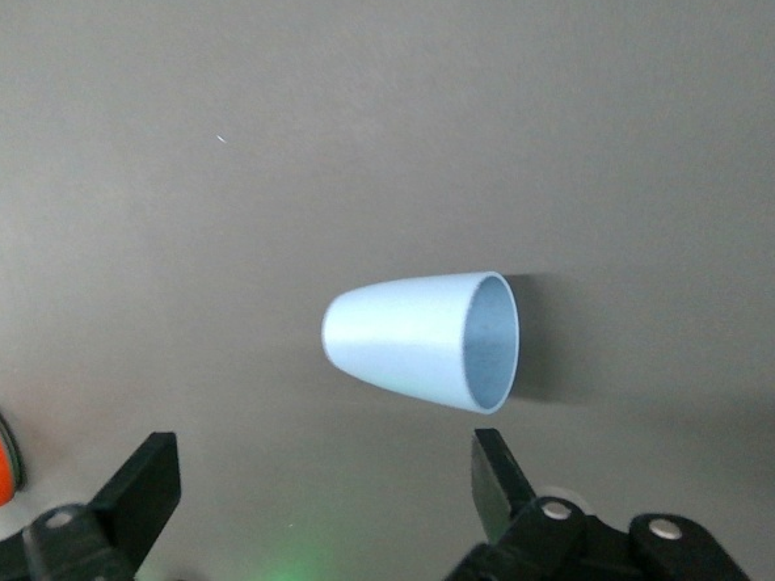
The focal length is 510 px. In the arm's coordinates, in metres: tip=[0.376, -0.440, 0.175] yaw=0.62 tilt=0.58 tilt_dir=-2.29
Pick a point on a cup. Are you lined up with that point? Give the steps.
Cup: at (432, 339)
Spot straight below the gripper: (455, 356)
Gap right in the picture ≈ -0.014 m
Gap up in the picture ≈ 0.005 m
Picture right, in the arm's axes = (cos(yaw), sin(yaw)) = (cos(0.62), sin(0.62)) = (0.814, 0.581)
Picture up, in the arm's axes = (-sin(yaw), cos(yaw)) = (-0.581, 0.814)
Move = gap right × picture right + gap up × picture up = -0.014 × (0.814, 0.581) + 0.005 × (-0.581, 0.814) = (-0.014, -0.004) m
Target = tip + move = (0.376, -0.440) + (-0.014, -0.004) = (0.362, -0.444) m
Distance to move = √((-0.014)² + (-0.004)²) = 0.015 m
Lined up (within 0.02 m)? 0.015 < 0.02, so yes
